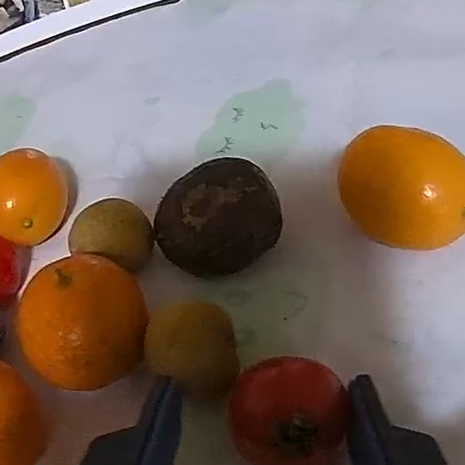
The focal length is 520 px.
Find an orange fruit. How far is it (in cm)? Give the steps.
Pixel: (407, 186)
Edges: (402, 247), (414, 129)
Apparent span = sqrt((414 - 402)**2 + (247 - 129)**2) = 119 px
Actual span ~ 3.5 cm
Depth = focal length * actual span / apparent span = 520 * 3.5 / 119 = 15.3 cm
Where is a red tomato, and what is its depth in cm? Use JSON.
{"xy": [289, 407], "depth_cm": 10.9}
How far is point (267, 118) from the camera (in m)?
0.216
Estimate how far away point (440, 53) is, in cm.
22.9
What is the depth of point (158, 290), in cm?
16.7
